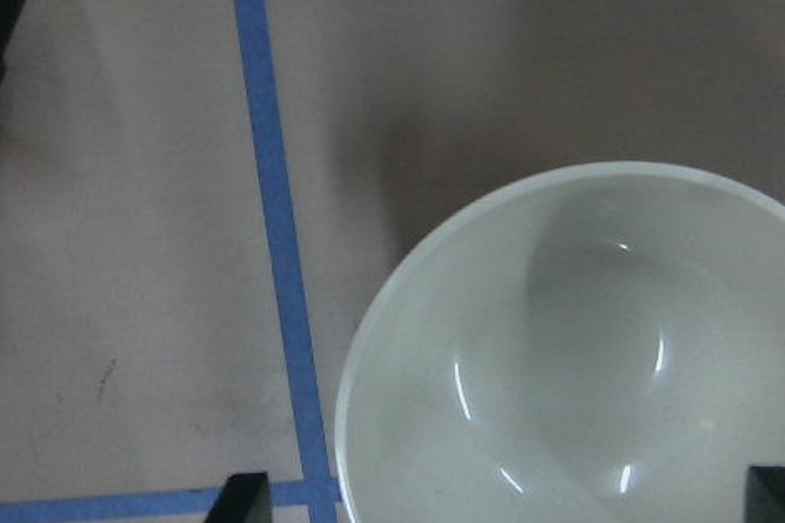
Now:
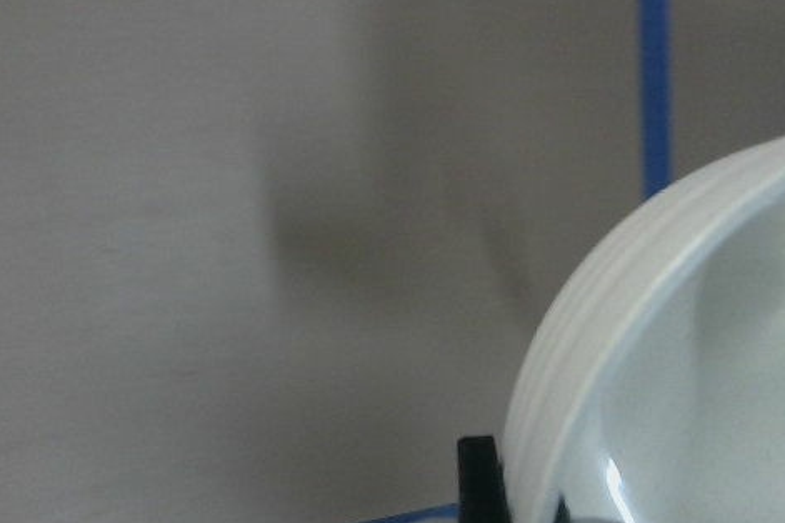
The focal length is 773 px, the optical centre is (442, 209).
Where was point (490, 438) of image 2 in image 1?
on the gripper
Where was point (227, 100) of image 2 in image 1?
out of view
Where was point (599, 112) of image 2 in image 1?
out of view
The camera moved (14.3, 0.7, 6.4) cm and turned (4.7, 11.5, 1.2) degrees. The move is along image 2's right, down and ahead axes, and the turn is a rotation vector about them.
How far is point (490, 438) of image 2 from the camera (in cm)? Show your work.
Same point in image 1: it moves with the camera, so can't triangulate
Estimated depth ≈ 15.8 cm
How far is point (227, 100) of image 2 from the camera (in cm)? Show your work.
Same point in image 1: out of view, so can't triangulate
Estimated depth ≈ 21.7 cm
